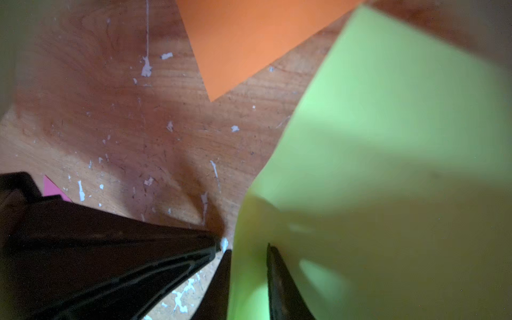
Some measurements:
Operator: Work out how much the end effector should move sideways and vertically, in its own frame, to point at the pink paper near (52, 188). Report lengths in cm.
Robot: left 23.2cm, down 3.6cm
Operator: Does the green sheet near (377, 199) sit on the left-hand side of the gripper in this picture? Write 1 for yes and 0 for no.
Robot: 0
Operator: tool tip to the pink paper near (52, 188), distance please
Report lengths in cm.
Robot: 25.8cm
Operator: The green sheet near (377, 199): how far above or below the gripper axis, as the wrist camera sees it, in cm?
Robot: up 4.0cm
